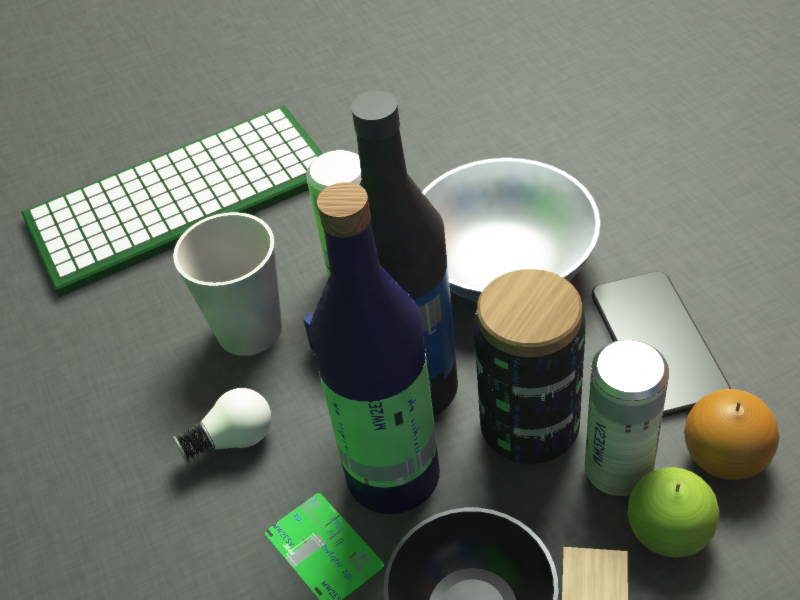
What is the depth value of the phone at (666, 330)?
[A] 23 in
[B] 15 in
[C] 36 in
C
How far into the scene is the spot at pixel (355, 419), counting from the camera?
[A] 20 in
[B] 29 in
B
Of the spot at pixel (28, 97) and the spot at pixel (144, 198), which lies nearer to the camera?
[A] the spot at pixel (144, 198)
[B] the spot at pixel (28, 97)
A
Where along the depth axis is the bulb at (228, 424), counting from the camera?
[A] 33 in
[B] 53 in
A
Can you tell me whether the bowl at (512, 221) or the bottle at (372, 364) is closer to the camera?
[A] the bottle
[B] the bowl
A
